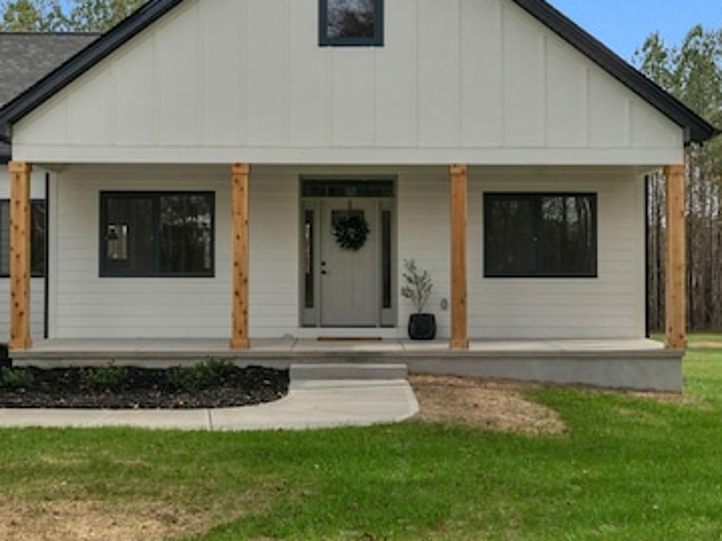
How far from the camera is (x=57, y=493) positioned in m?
6.60

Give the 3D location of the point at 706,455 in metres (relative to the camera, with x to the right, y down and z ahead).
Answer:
(2.84, 1.51, 8.24)

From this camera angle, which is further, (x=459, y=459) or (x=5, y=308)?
(x=5, y=308)

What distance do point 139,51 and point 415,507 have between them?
8.21 m

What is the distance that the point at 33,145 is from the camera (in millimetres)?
12436

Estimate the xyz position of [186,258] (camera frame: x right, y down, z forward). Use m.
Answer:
(-2.55, -0.18, 14.46)

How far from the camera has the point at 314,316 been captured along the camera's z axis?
14665 millimetres

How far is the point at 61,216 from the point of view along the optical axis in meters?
14.4

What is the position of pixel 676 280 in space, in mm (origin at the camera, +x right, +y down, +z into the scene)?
(4018, 123, 12639)

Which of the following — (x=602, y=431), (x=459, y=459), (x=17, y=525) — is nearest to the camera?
(x=17, y=525)

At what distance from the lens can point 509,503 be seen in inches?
251

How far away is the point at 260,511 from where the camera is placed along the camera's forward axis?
20.2 feet

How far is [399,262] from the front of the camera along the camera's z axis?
1442 cm

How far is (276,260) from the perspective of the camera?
1441 centimetres

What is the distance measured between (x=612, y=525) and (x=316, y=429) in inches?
138

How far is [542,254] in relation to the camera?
1445cm

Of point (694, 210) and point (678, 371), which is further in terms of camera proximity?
point (694, 210)

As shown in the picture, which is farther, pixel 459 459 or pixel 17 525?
pixel 459 459

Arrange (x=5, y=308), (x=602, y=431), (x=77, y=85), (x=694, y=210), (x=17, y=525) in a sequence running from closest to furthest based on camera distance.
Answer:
1. (x=17, y=525)
2. (x=602, y=431)
3. (x=77, y=85)
4. (x=5, y=308)
5. (x=694, y=210)

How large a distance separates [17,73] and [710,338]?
21858 millimetres

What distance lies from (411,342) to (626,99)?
4319mm

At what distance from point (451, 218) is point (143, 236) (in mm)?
4620

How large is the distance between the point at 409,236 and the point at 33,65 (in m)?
8.37
